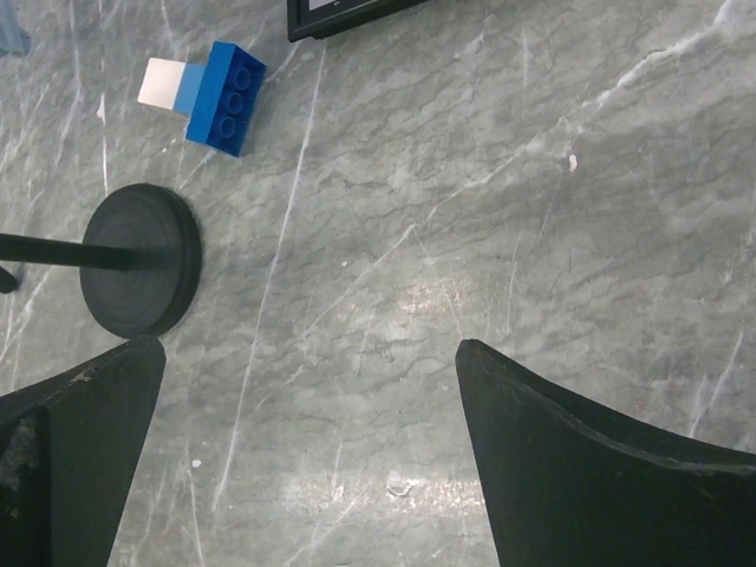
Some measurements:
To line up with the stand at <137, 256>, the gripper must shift left.
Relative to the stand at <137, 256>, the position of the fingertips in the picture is lower.
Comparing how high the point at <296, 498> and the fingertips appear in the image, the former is lower.
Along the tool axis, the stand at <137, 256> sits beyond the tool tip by 17 cm.
